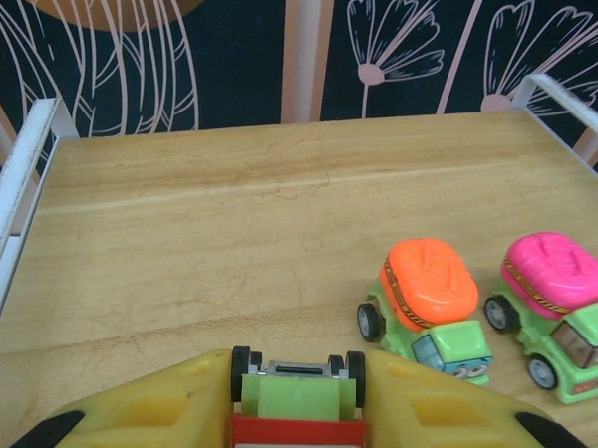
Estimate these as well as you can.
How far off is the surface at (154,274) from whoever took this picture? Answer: about 16 cm
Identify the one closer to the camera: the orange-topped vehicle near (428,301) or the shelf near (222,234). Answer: the orange-topped vehicle
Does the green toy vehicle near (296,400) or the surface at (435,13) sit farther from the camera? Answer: the surface at (435,13)
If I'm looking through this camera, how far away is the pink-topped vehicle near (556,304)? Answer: about 13 cm
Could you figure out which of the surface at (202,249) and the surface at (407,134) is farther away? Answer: the surface at (407,134)
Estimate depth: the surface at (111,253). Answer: about 16 cm
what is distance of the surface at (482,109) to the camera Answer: about 44 cm
